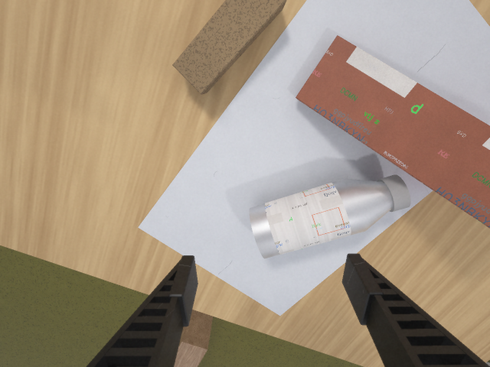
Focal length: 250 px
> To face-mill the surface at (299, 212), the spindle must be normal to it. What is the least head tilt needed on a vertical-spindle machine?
about 47 deg
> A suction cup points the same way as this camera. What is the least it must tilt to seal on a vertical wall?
about 67 deg
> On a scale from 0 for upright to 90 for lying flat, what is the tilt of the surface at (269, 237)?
about 73 deg
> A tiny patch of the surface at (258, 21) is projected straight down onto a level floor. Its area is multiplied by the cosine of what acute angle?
about 1 deg
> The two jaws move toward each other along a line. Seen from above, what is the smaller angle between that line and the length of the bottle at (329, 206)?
about 19 deg
